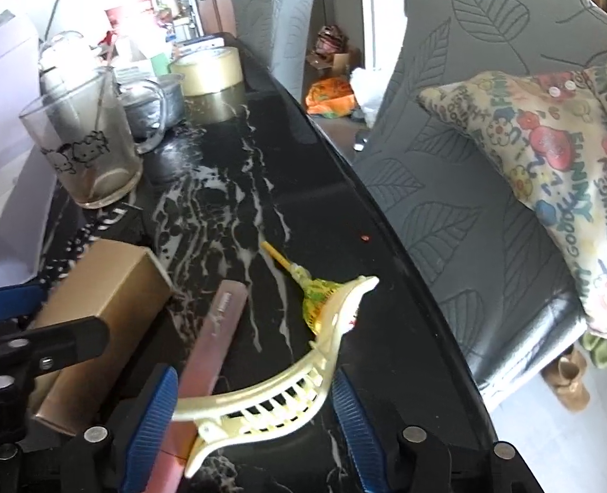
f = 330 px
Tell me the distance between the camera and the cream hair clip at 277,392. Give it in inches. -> 4.4
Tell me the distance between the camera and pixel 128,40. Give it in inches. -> 15.4
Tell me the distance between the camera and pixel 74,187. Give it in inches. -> 8.7
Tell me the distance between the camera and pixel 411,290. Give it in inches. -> 6.9
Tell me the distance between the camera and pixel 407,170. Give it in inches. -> 15.7
